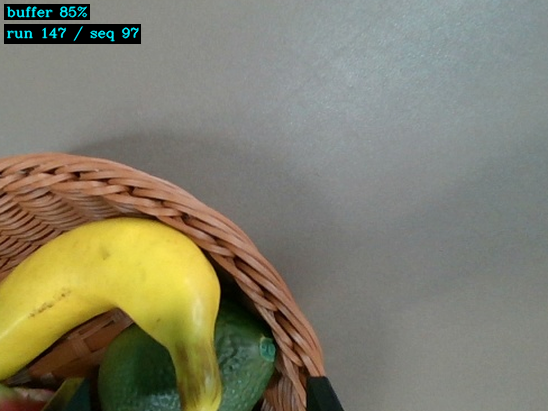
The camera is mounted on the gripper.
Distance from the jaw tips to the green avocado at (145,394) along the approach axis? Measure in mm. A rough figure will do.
5 millimeters

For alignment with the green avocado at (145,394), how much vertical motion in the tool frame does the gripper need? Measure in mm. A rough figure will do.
Down 5 millimeters

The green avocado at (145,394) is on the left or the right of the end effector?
Left

